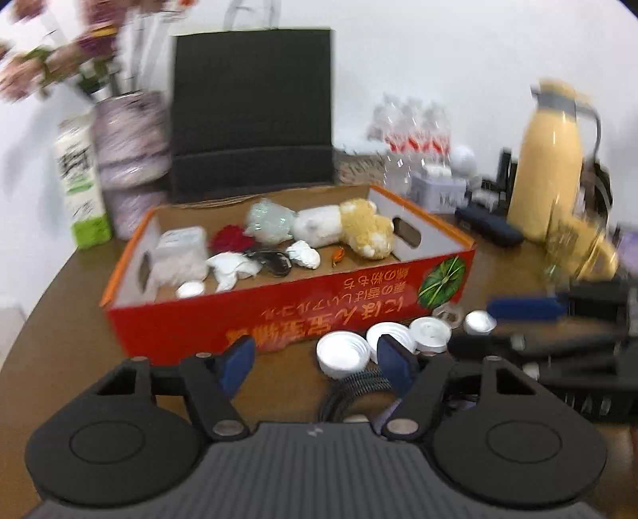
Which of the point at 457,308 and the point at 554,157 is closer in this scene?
the point at 457,308

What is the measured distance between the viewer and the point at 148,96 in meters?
0.339

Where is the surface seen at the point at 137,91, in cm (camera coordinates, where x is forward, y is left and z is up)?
(32.6, 26.7, 26.3)

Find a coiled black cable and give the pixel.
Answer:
(351,389)

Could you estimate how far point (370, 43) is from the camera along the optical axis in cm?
47.1

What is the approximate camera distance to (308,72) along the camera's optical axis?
38.4 cm

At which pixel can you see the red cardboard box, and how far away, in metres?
(319, 319), 0.234 metres

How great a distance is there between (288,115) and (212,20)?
0.850 ft

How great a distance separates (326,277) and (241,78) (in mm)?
350

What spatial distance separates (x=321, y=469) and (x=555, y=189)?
57.8 centimetres

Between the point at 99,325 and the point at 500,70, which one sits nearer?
the point at 99,325

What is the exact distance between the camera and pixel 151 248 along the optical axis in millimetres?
317

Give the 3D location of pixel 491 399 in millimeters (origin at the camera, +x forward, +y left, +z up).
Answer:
(63, -46, -35)

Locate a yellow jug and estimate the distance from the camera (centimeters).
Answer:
(553,171), 38.3 centimeters

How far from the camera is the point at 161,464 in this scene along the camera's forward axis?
0.042 meters

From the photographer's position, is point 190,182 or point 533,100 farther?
point 533,100

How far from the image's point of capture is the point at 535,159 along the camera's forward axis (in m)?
0.408

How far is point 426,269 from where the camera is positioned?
0.245 meters

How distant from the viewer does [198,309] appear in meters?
0.192

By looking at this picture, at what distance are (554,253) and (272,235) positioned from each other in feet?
1.294
